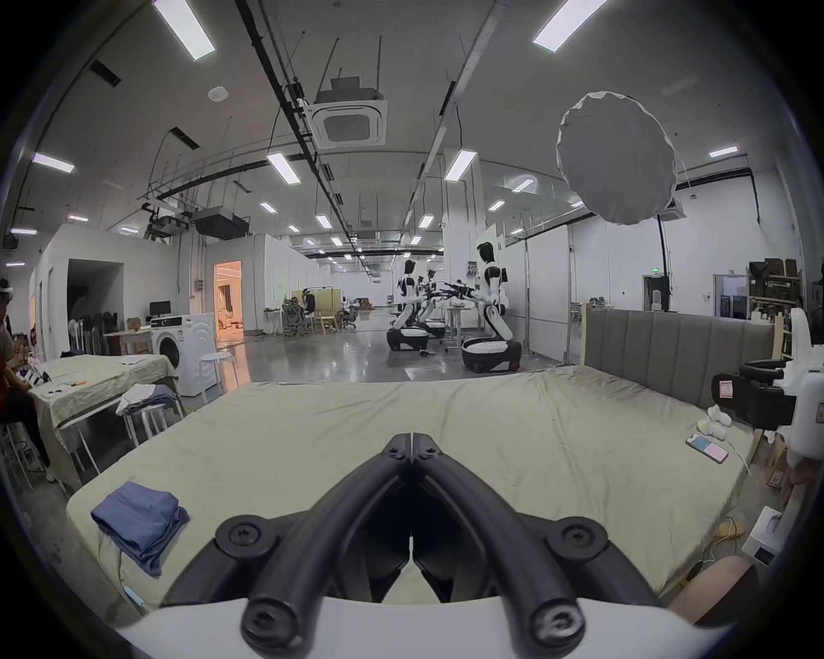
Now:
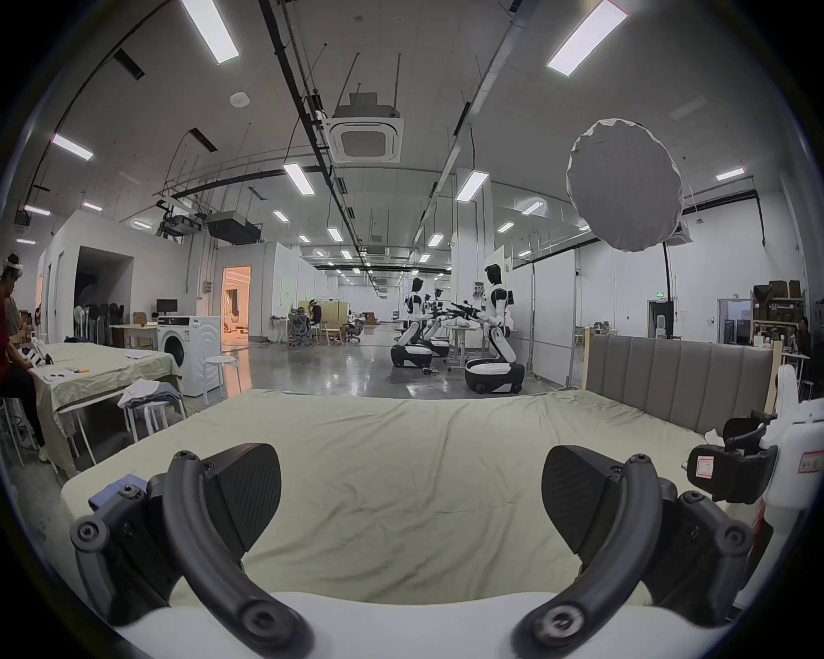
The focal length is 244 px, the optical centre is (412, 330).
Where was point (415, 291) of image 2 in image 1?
[407, 273]
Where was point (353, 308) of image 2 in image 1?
[347, 294]
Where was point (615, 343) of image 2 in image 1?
[613, 316]
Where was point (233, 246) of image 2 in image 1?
[222, 242]
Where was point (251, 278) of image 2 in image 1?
[242, 272]
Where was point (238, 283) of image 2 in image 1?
[230, 279]
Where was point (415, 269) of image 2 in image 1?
[407, 251]
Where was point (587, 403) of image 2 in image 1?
[586, 378]
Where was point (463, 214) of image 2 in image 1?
[453, 194]
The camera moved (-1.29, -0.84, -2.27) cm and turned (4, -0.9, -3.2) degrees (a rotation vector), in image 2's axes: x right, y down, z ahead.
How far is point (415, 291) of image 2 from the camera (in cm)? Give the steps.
Same point in image 1: (407, 273)
Lens distortion: small
Without the rotation = (407, 273) rotated by (-4, 0.9, 3.2) degrees = (414, 291)
Shift in x = 414 - 415 = -1 px, too small to triangulate
Depth by eye ≈ 429.8 cm
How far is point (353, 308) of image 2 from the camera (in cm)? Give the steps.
Same point in image 1: (347, 294)
Lens distortion: small
Without the rotation = (347, 294) rotated by (-4, 0.9, 3.2) degrees = (353, 308)
Shift in x = 353 - 353 = 0 px, too small to triangulate
Depth by eye ≈ 848.5 cm
